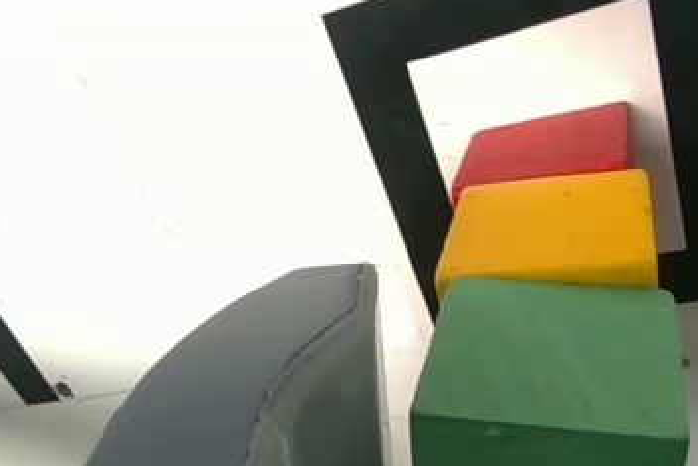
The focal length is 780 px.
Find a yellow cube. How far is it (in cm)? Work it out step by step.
Pixel: (574, 229)
Edge pixels: (447, 239), (653, 226)
Span in the image = √((653 - 447)² + (239 - 226)²) = 206 px
Real span ≈ 3.8 cm
Depth = focal length · real span / span in the image = 780 · 3.8 / 206 = 14.4 cm
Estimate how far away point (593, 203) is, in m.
0.152
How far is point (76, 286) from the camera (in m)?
0.284
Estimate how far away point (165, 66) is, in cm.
22.3
